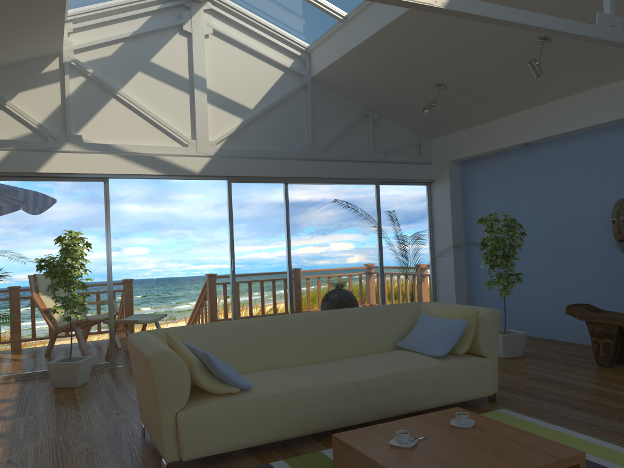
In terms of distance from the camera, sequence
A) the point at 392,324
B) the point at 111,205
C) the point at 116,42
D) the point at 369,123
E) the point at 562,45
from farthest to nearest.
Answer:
the point at 111,205 > the point at 369,123 > the point at 116,42 > the point at 562,45 > the point at 392,324

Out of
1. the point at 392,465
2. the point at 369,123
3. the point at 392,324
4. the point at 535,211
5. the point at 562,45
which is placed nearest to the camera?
the point at 392,465

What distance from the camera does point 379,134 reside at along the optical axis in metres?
7.18

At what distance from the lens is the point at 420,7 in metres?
2.51

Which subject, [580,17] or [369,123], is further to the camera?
[369,123]

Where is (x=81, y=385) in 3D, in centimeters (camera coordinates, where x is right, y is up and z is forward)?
(-207, -136, 486)

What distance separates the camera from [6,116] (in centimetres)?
528

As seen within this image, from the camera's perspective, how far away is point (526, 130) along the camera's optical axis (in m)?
5.98

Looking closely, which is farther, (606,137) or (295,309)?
(295,309)

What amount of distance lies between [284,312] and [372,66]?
3.00 meters

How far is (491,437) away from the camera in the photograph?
252 centimetres

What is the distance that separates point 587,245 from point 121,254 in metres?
9.50

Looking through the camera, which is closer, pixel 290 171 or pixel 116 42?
pixel 116 42

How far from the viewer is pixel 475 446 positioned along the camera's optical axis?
95.2 inches

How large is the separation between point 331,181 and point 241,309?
76.6 inches

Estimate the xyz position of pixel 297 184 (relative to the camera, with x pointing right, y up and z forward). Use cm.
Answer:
(-17, 60, 658)

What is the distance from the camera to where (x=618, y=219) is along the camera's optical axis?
5.14 metres

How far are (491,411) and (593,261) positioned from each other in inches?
107

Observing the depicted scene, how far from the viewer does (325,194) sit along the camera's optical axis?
22.1 ft

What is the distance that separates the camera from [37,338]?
17.5ft

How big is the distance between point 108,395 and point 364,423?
2249 millimetres

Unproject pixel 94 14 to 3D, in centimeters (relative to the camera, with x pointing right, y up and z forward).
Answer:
(-226, 228, 562)

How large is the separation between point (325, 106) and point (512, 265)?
3.09 m
